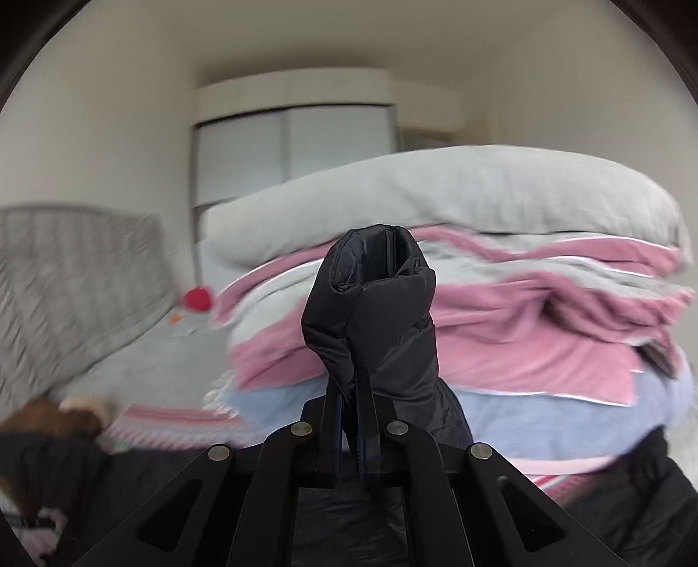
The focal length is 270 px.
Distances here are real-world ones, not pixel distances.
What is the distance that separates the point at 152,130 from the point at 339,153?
143.7 cm

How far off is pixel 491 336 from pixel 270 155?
204.6cm

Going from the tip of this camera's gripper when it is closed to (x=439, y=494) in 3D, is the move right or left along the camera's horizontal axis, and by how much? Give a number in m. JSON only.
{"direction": "right", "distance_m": 0.020}

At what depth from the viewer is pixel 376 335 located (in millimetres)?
117

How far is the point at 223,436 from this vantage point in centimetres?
46.6

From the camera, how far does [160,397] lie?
0.578 m

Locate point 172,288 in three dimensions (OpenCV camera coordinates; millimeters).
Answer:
(-1096, -101, 1401)

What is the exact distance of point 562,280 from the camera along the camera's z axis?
0.241 meters

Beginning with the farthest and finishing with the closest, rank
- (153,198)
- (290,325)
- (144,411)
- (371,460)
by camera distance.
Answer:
(153,198) > (144,411) > (290,325) > (371,460)

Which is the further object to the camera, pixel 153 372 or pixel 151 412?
pixel 153 372

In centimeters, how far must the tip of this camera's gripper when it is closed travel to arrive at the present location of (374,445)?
6.0

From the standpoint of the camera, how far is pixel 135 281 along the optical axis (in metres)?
1.033

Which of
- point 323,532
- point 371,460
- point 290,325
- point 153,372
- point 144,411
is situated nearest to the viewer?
point 371,460

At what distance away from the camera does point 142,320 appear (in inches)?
40.73

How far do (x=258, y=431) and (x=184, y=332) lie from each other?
0.848 meters

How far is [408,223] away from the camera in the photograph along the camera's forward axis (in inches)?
12.77

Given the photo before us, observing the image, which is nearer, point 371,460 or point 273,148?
point 371,460

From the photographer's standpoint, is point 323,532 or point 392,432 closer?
point 392,432

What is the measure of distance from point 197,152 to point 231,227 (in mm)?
1939

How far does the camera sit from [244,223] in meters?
0.408

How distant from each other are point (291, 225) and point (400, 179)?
0.567ft

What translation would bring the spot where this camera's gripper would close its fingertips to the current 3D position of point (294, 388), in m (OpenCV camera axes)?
(-0.090, 0.099, 0.287)

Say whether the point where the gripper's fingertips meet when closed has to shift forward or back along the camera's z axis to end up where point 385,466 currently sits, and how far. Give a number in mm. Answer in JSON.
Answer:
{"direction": "back", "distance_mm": 66}

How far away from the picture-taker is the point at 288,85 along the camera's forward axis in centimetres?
159.7

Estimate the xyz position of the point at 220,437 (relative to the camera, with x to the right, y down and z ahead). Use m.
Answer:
(-0.266, 0.274, 0.462)

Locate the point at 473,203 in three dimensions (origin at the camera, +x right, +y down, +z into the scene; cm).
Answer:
(14.9, -12.1, 28.1)

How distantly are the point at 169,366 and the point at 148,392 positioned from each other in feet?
0.565
